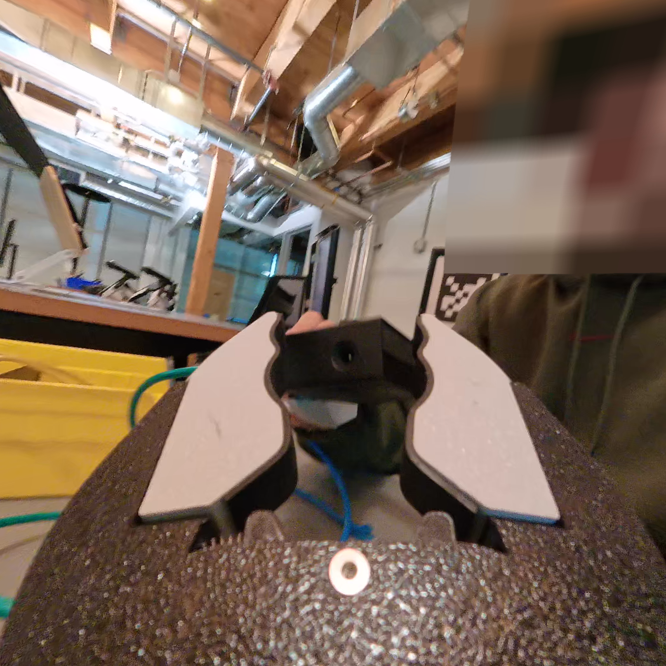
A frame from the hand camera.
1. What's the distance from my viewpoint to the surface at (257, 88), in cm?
326.6
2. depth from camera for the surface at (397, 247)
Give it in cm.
396.5
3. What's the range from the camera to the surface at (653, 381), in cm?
28.6
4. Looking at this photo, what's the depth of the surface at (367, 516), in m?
0.348
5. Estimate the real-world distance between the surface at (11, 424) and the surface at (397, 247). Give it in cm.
398.2
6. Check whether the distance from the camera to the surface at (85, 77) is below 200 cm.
no
